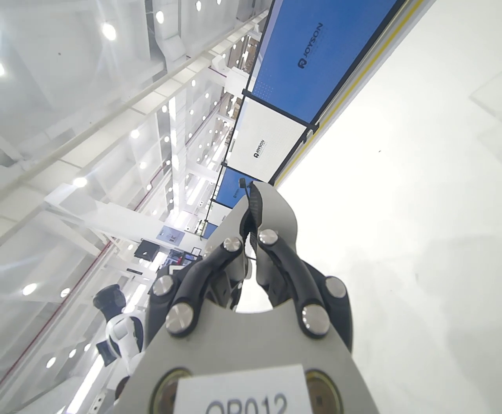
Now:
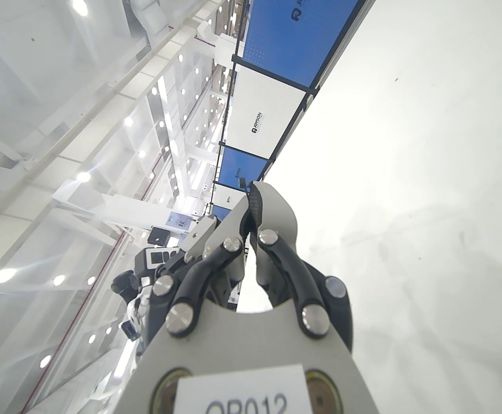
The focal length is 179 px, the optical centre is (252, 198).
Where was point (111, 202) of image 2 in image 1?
[103, 209]
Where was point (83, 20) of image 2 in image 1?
[110, 43]
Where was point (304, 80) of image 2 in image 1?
[306, 116]
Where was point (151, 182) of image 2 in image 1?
[148, 193]
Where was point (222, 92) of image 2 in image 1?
[228, 116]
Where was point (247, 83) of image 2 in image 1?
[254, 113]
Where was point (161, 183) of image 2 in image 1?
[157, 195]
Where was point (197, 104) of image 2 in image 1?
[203, 124]
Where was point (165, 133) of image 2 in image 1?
[168, 147]
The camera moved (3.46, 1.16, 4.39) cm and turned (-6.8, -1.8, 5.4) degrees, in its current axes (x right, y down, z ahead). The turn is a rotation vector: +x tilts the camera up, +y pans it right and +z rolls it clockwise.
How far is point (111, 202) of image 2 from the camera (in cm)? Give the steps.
In image 1: (103, 209)
Lens distortion: too large to triangulate
Estimated depth ≈ 440.0 cm
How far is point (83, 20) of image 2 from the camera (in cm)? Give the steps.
In image 1: (110, 43)
Lens distortion: too large to triangulate
Estimated depth ≈ 348.7 cm
